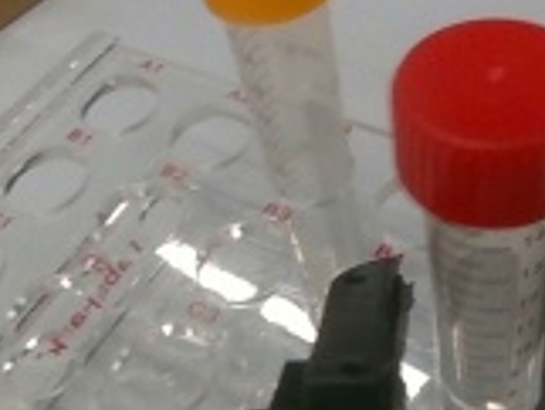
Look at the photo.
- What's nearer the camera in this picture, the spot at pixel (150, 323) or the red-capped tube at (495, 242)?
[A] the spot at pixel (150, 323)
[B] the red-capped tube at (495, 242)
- [B]
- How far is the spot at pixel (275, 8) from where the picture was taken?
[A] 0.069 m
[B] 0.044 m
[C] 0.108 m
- [C]
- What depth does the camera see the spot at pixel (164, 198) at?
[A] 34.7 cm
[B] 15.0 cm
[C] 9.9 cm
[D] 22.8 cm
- [B]
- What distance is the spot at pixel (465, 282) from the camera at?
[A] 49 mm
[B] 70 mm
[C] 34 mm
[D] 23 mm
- [B]
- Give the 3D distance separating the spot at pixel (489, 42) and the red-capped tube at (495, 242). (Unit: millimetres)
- 17 mm.
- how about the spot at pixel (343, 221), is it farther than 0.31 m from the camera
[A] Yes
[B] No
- [B]
